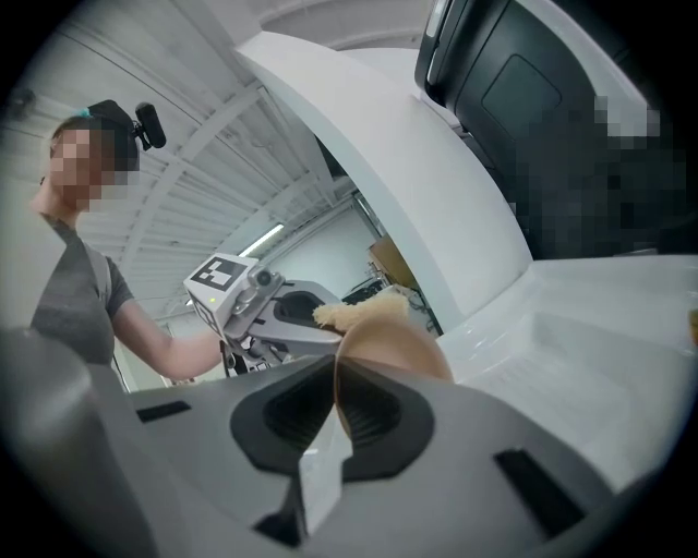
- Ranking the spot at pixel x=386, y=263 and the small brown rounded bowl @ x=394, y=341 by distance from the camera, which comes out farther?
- For the spot at pixel x=386, y=263 versus the small brown rounded bowl @ x=394, y=341, the deeper object is the spot at pixel x=386, y=263.
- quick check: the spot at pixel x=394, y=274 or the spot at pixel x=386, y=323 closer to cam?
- Of the spot at pixel x=394, y=274 and the spot at pixel x=386, y=323, the one in front from the camera's view is the spot at pixel x=386, y=323.
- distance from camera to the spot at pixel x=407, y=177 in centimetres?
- From the viewpoint of this photo, the spot at pixel x=407, y=177 is 29.1 centimetres away.
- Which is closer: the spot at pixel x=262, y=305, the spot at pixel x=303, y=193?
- Between the spot at pixel x=262, y=305 and the spot at pixel x=303, y=193, the one more in the foreground is the spot at pixel x=262, y=305.
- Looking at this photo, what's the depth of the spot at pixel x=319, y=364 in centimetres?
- The distance between the lens and the spot at pixel x=319, y=364 is 9.8 centimetres.
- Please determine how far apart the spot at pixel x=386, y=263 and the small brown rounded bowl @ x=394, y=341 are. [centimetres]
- Measured in 3D, the distance from the spot at pixel x=386, y=263 to the small brown rounded bowl @ x=394, y=341 is 131.2 centimetres.
